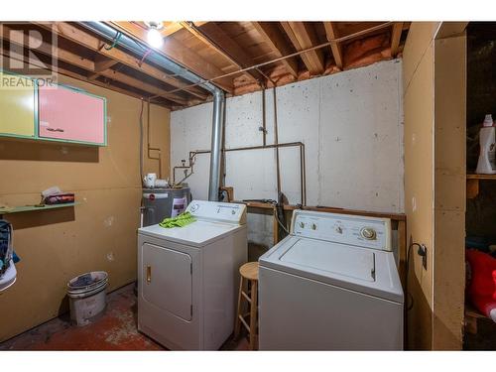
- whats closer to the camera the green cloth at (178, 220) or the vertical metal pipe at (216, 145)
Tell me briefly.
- It looks like the green cloth is nearer.
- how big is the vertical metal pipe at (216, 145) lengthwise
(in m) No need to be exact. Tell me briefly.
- Approximately 1.0 m.
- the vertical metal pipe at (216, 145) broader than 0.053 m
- yes
